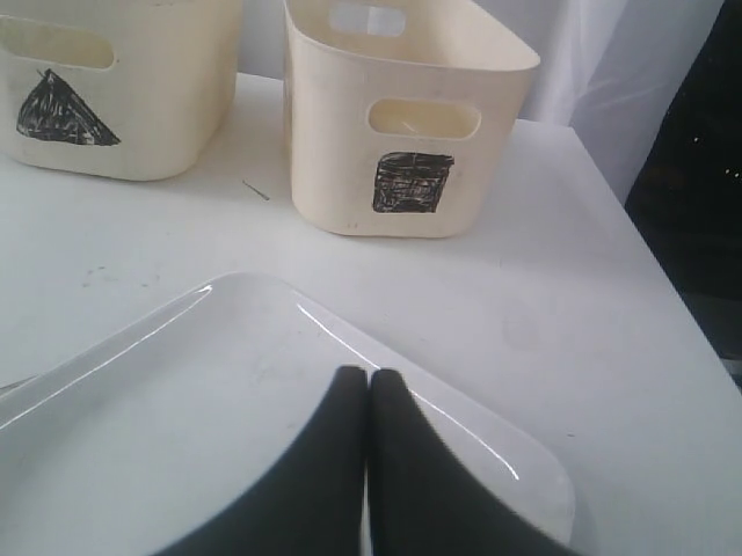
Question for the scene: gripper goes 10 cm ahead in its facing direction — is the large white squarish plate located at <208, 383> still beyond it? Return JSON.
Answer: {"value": true}
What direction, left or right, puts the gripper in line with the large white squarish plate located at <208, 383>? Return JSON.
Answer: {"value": "left"}
